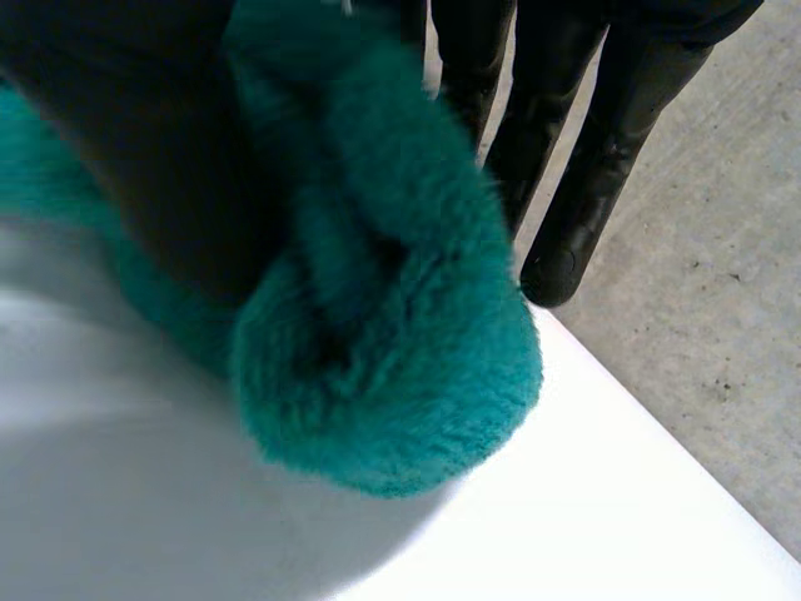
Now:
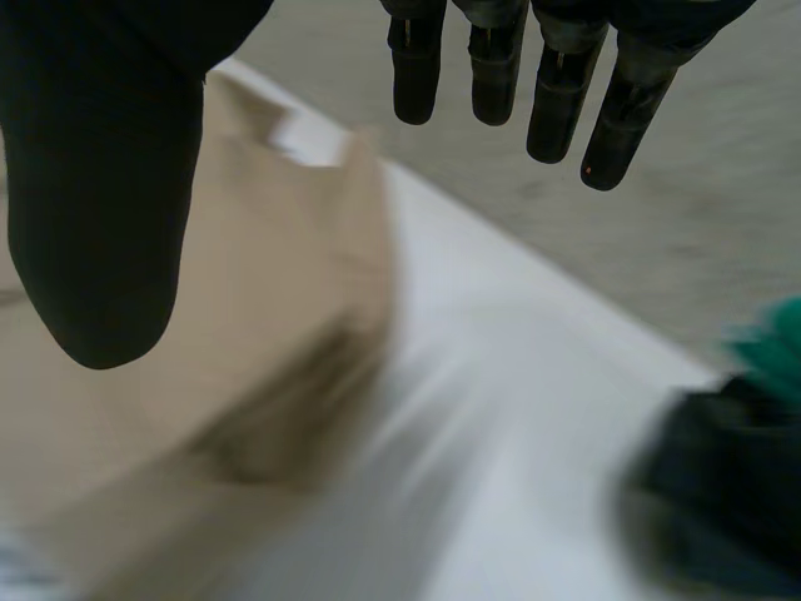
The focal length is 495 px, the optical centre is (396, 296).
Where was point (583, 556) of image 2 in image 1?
out of view
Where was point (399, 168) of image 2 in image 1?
[576, 320]
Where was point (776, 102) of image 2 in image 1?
out of view
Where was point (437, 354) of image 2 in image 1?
out of view
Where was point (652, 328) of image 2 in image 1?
out of view
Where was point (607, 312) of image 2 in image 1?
out of view
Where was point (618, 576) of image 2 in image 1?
out of view
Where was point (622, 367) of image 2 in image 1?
out of view
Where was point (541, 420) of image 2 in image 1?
out of view
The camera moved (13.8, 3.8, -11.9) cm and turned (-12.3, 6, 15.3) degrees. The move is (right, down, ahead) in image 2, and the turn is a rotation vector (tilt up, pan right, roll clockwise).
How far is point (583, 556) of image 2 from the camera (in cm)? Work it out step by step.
In image 1: out of view, so can't triangulate
Depth by eye ≈ 26.3 cm
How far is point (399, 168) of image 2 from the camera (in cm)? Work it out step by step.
In image 1: (576, 320)
Lens distortion: small
Without the rotation = (576, 320) rotated by (12.3, -6, -15.3) degrees = (509, 174)
Disparity in x = 509 - 399 = 110 px
Pixels from centre = 509 - 396 = 113 px
Depth = (focal length · move right - pixels from centre · move ahead) / disparity = (495 · 13.8 - 113 · (-11.9)) / 110 = (6831 - (-1344.7)) / 110 = 8175.7 / 110 = 74.3 cm
